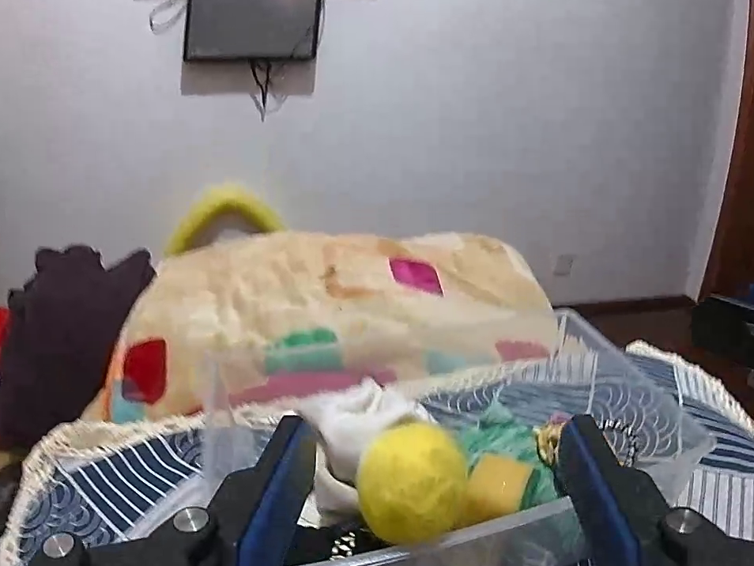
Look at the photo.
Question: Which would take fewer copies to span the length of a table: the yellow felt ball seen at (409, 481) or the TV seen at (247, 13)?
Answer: The TV.

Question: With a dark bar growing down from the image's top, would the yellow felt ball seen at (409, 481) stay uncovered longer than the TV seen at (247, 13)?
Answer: Yes.

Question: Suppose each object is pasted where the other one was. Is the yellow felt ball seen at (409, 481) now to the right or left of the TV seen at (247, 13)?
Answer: Left.

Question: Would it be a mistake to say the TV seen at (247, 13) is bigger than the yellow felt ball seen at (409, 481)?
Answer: No.

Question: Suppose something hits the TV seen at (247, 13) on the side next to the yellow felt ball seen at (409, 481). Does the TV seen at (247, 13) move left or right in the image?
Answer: Left.

